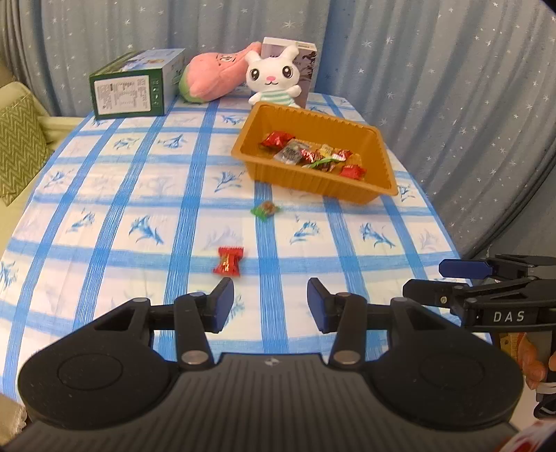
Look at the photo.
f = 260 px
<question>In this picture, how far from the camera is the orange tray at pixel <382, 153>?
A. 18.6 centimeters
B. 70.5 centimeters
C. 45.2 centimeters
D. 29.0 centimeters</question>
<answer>C</answer>
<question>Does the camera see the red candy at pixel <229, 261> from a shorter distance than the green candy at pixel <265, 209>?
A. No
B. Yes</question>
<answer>B</answer>
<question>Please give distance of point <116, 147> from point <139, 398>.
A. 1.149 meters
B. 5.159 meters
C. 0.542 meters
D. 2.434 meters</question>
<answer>C</answer>
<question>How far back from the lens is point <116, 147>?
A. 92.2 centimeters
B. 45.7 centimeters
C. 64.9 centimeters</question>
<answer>B</answer>
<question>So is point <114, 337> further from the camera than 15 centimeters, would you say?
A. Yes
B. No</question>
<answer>B</answer>
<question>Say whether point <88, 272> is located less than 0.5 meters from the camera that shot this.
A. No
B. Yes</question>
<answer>B</answer>
